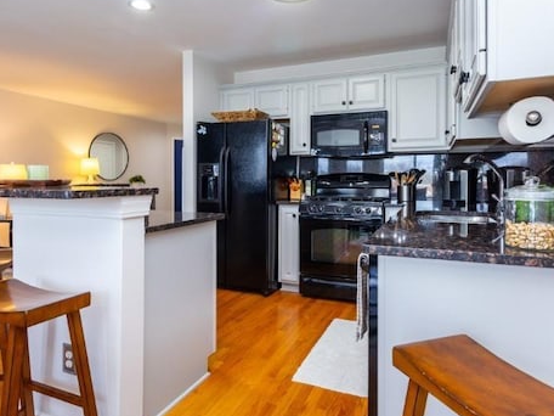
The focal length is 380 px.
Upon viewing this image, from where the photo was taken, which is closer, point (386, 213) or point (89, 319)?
point (89, 319)

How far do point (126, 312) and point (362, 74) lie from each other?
113 inches

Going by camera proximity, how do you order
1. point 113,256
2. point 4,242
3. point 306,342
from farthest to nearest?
point 4,242, point 306,342, point 113,256

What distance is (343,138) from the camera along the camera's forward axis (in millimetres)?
3537

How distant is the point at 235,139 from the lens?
3589 mm

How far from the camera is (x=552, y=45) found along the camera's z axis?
976 mm

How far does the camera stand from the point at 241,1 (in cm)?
253

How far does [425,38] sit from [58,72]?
12.8 feet

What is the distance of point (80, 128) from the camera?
6115mm

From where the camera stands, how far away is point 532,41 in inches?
38.9

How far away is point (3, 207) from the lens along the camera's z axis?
4996 millimetres

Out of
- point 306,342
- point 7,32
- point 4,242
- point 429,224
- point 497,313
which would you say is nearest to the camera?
point 497,313

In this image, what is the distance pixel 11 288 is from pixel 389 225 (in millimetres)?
1549

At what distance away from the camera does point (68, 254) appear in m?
1.58

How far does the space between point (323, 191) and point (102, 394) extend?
273 centimetres

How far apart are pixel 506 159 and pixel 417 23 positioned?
130cm

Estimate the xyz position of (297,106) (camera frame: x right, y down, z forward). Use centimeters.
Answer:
(20, -100, 370)

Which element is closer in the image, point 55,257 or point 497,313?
point 497,313

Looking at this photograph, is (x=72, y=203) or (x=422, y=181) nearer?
(x=72, y=203)

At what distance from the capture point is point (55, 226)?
160 cm

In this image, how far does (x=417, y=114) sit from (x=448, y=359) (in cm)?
279

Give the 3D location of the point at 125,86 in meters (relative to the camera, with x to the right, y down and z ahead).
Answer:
(-1.97, -1.58, 4.92)

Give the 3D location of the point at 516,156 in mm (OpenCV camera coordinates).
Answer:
(1944, -422, 3040)
